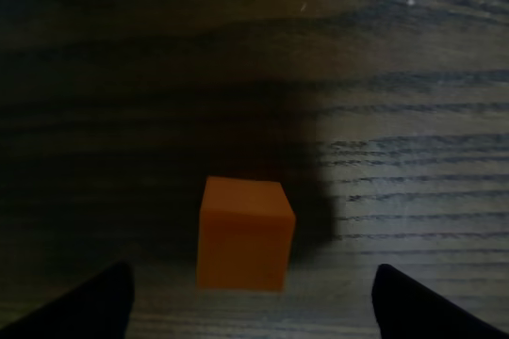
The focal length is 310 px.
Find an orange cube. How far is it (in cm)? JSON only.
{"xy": [248, 217], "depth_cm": 8.0}
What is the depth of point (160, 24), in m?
0.090
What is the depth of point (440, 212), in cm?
11.5
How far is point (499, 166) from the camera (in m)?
0.110
